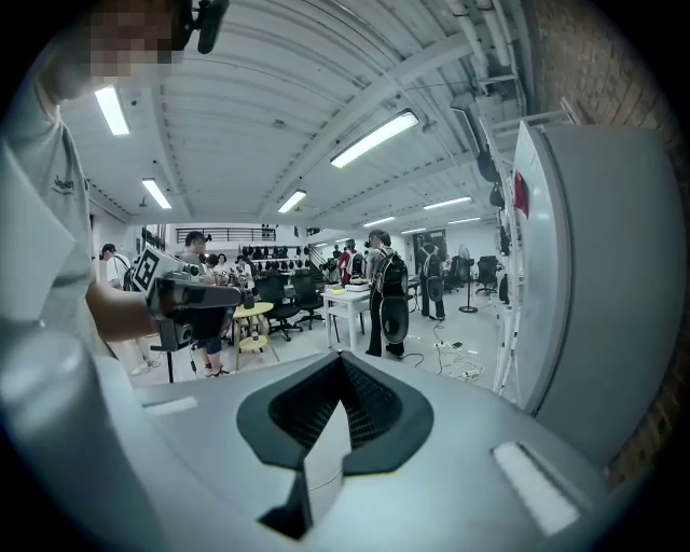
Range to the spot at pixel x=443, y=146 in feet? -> I'd say 6.3 feet.
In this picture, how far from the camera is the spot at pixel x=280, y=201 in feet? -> Depth: 11.2 feet.
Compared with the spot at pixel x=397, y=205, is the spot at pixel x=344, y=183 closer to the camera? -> Yes.
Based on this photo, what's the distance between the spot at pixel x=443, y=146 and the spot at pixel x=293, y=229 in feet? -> Best guess: 13.1 feet.
